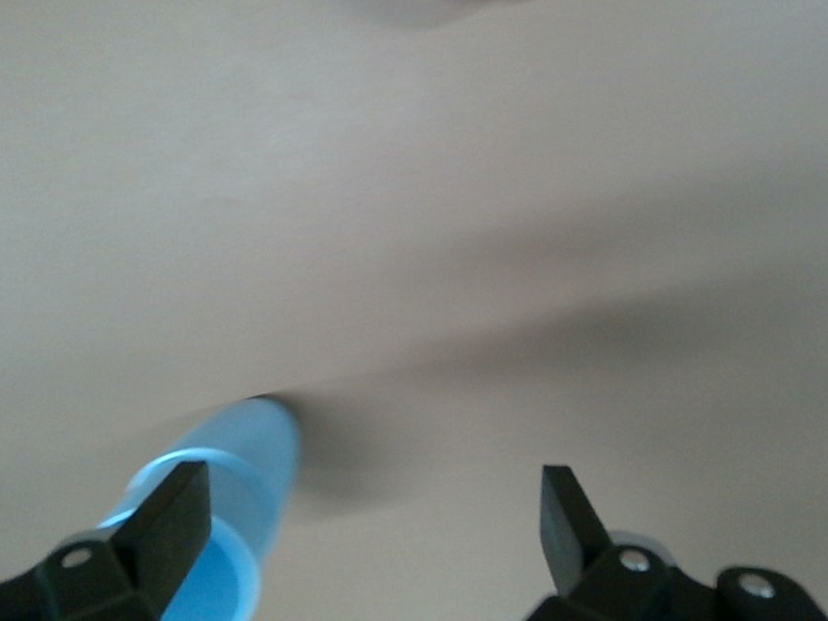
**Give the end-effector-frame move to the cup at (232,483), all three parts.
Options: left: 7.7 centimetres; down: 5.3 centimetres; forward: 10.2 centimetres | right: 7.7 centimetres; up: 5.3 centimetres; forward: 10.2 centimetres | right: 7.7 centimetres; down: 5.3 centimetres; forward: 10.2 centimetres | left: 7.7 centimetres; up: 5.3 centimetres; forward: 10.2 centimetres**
left: 7.7 centimetres; down: 5.3 centimetres; forward: 10.2 centimetres

